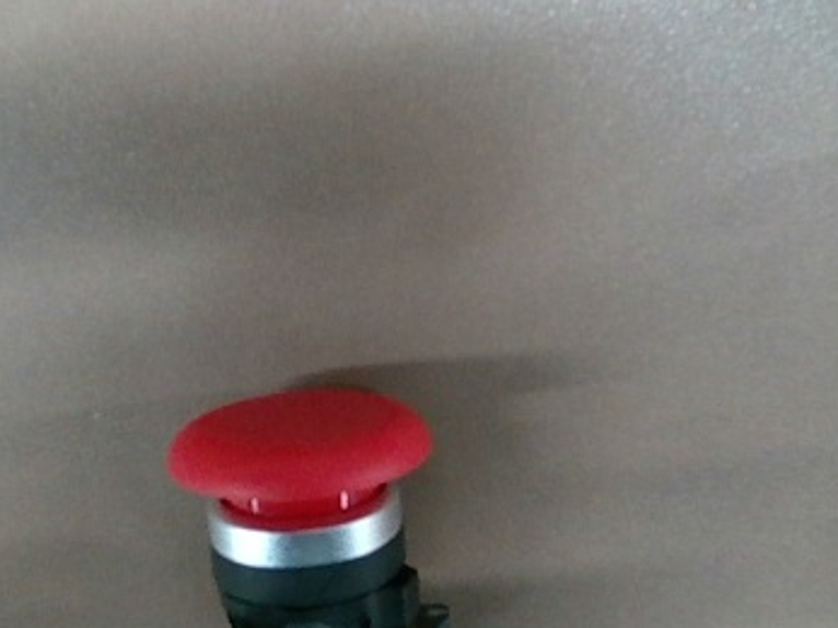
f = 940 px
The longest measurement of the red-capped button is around 38 millimetres.
